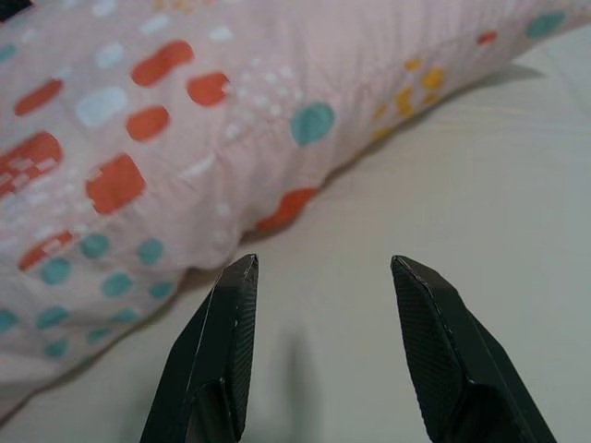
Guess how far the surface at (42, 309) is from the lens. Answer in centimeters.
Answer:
Roughly 19.1 cm
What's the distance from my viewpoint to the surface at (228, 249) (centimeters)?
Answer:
Roughly 24.5 cm
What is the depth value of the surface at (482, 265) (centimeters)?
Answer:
Roughly 24.9 cm
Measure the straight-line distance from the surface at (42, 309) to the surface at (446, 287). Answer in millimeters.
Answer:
Roughly 196 mm
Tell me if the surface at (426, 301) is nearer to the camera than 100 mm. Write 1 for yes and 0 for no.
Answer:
1
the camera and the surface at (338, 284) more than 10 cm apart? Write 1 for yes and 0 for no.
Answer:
1
